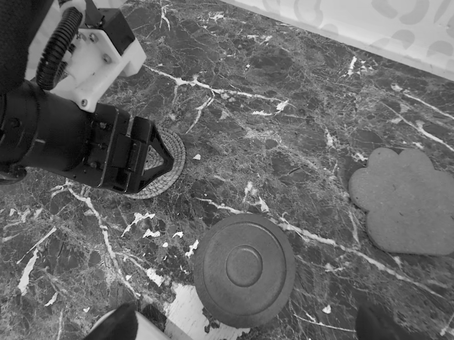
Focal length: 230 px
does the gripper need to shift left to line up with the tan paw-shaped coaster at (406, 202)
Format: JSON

{"estimate": false}

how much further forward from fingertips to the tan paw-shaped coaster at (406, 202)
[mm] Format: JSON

{"estimate_mm": 161}

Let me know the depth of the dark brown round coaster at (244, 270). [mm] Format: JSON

{"estimate_mm": 251}

